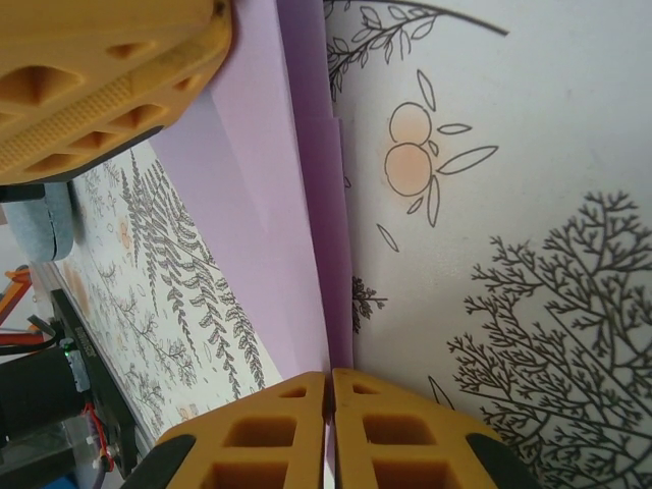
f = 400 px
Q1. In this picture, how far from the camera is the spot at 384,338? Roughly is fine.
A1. 9 centimetres

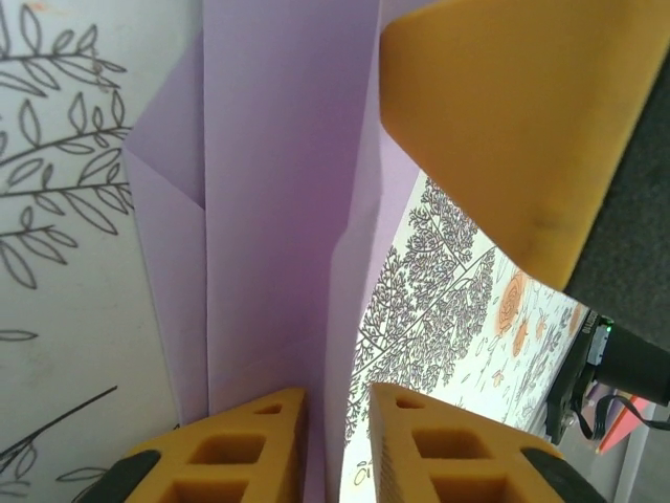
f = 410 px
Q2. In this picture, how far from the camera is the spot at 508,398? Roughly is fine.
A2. 24 centimetres

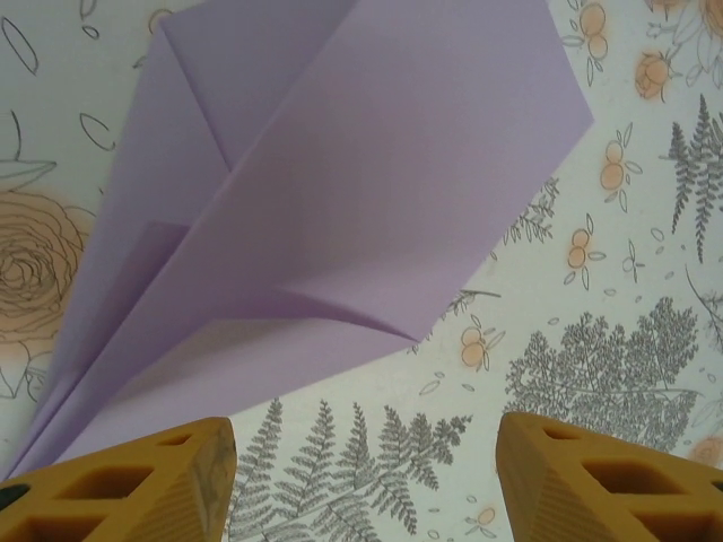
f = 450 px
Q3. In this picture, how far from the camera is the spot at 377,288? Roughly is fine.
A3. 16 centimetres

